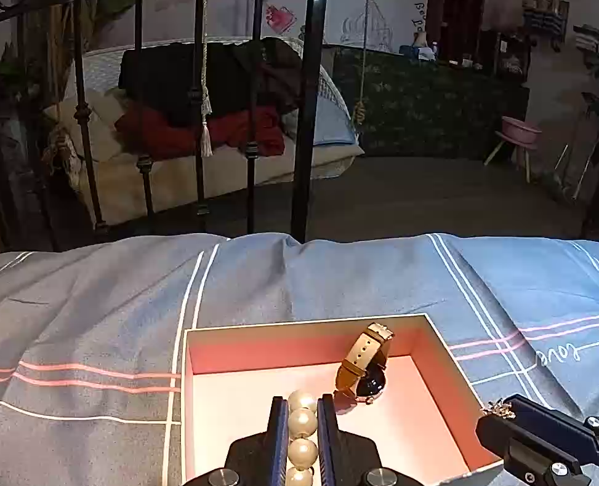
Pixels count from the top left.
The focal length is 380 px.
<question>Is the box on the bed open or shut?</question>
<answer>The box is open, with its interior visible from above.</answer>
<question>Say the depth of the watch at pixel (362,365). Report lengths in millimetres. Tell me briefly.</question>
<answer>Roughly 251 mm.</answer>
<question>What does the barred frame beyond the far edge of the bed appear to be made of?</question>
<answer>It appears to be made of dark metal.</answer>
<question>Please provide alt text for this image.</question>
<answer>A robotic gripper holds a row of pearl-like beads over a pink-lined box containing a wristwatch on a bed.</answer>
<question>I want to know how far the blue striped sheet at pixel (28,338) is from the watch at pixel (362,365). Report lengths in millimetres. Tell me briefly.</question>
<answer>About 303 mm apart.</answer>
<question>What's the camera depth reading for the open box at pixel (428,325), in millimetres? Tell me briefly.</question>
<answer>Somewhere near 293 mm.</answer>
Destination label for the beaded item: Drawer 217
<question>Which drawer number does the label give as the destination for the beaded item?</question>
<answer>The label gives drawer number 217.</answer>
